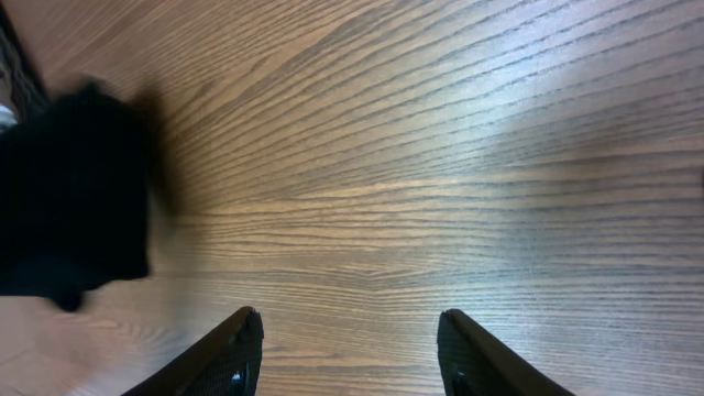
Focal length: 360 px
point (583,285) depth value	22 centimeters
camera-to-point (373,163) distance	27 centimeters
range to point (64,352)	76 centimeters
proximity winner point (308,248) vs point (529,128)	point (529,128)
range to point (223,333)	7 centimeters
